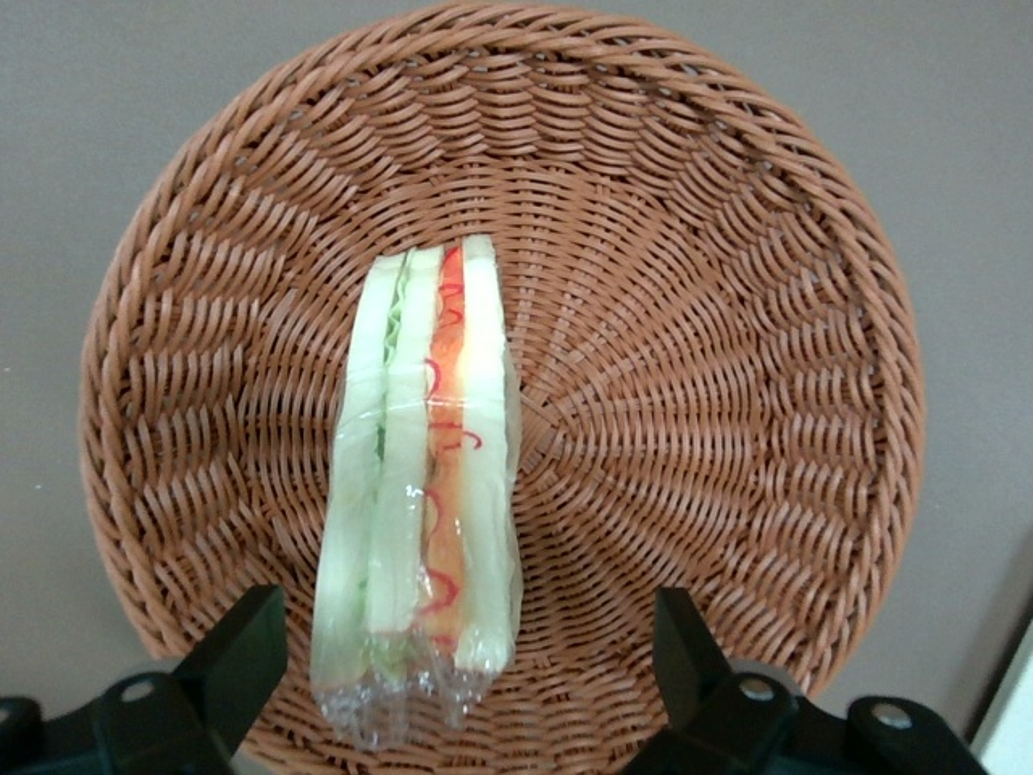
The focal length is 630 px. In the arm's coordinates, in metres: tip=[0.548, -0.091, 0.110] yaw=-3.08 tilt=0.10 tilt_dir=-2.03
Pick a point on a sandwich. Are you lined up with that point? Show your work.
Sandwich: at (422, 496)
Spot straight below the gripper: (474, 596)
Offset right in the image ≈ -0.013 m
Offset up in the image ≈ 0.026 m
Image right, in the arm's axes = (cos(yaw), sin(yaw)) = (cos(-3.08), sin(-3.08)) = (-0.998, -0.062)
Image up, in the arm's axes = (-sin(yaw), cos(yaw)) = (0.062, -0.998)
Move = offset right × image right + offset up × image up = -0.013 × (-0.998, -0.062) + 0.026 × (0.062, -0.998) = (0.015, -0.025) m
Goal = tip + move = (0.548, -0.091) + (0.015, -0.025) = (0.563, -0.116) m
Length of the move = √(0.015² + (-0.025)²) = 0.029 m
Lined up (within 0.02 m)? 0.029 ≥ 0.02, so no
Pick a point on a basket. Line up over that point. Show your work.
Basket: at (710, 406)
Spot straight below the gripper: (474, 596)
Offset right in the image ≈ 0.097 m
Offset up in the image ≈ 0.039 m
Image right, in the arm's axes = (cos(yaw), sin(yaw)) = (cos(-3.08), sin(-3.08)) = (-0.998, -0.062)
Image up, in the arm's axes = (-sin(yaw), cos(yaw)) = (0.062, -0.998)
Move = offset right × image right + offset up × image up = 0.097 × (-0.998, -0.062) + 0.039 × (0.062, -0.998) = (-0.094, -0.045) m
Goal = tip + move = (0.548, -0.091) + (-0.094, -0.045) = (0.454, -0.136) m
Length of the move = √((-0.094)² + (-0.045)²) = 0.104 m
Lined up already (within 0.02 m)? 0.104 ≥ 0.02, so no
